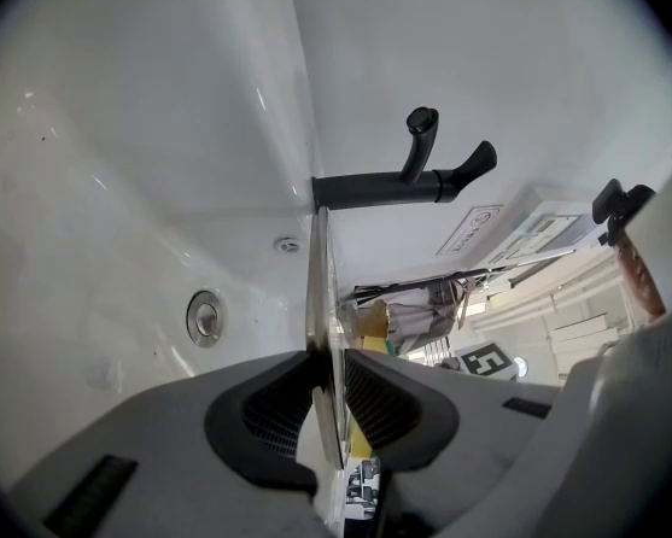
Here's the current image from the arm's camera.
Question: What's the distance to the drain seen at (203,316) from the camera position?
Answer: 15.4 centimeters

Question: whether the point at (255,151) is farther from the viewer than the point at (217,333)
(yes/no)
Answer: No

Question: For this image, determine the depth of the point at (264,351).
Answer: 26.4 centimeters

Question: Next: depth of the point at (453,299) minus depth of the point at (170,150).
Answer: 80.1 centimeters

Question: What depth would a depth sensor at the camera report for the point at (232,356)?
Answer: 18.8 centimeters

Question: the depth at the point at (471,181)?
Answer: 16.9 centimeters

